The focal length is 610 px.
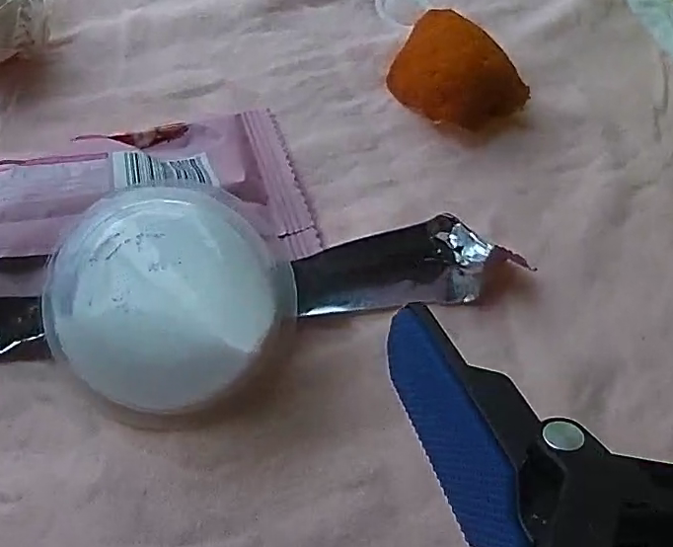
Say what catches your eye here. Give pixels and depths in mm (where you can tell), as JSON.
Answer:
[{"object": "silver-black wrapper", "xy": [392, 267], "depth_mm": 172}, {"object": "orange peel", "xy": [456, 83], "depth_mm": 193}, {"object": "white-filled clear lidded cup", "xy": [170, 309]}, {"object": "pink wrapper", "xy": [115, 177]}]

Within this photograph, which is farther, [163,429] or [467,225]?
[467,225]

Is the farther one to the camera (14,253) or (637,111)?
(637,111)

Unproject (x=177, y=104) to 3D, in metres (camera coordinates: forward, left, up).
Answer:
(0.205, 0.056, 0.060)

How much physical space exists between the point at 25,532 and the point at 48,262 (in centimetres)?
7.7

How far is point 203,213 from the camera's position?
0.149 metres

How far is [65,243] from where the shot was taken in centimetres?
14.7

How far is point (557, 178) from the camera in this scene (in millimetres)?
195

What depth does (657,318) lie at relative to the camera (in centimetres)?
17.3

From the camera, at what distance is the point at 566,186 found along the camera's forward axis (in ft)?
0.636

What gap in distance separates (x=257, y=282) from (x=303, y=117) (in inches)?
3.14

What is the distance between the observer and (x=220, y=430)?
15.6 cm

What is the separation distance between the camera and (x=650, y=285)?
0.178m

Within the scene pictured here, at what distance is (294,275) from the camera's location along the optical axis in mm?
170

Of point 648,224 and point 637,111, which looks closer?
point 648,224

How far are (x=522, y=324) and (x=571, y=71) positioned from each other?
10.7 cm

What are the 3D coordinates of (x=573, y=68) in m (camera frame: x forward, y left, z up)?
(0.218, -0.097, 0.074)

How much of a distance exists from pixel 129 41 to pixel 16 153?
0.066m
